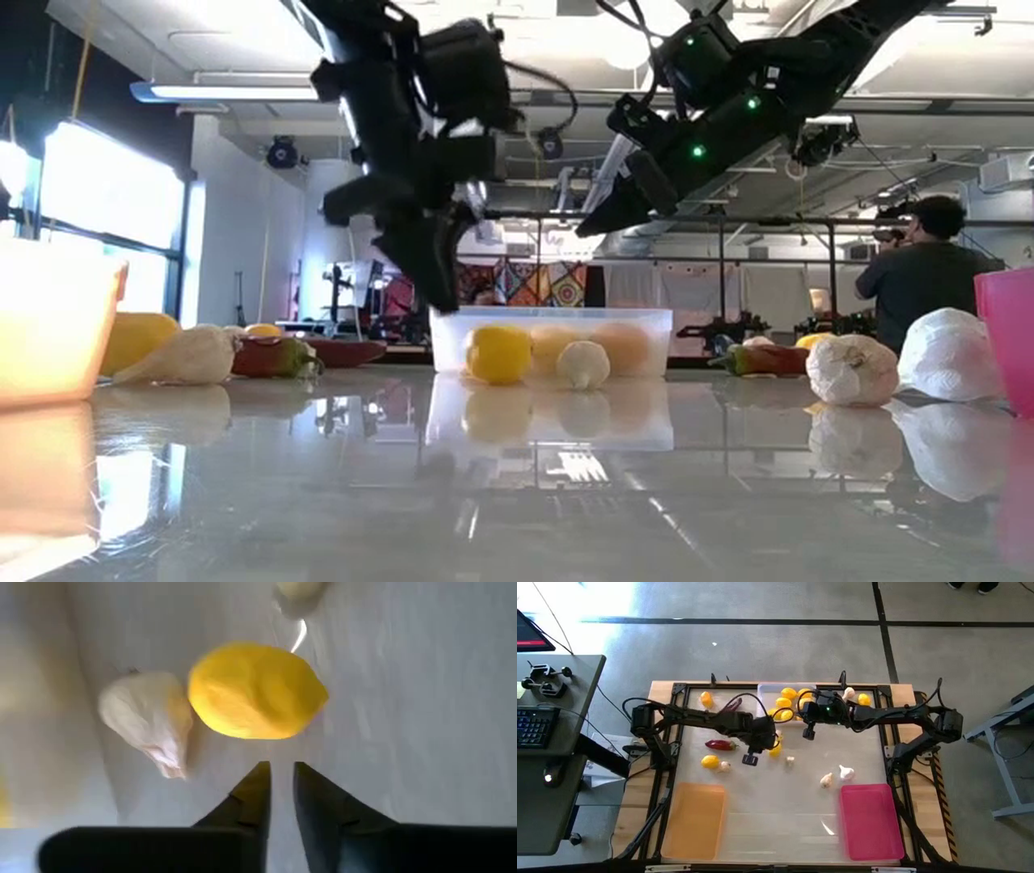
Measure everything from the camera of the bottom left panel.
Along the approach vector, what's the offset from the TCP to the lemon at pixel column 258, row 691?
0.017 m
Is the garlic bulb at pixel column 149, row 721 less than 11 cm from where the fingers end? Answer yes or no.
yes
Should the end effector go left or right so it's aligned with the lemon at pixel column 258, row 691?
left
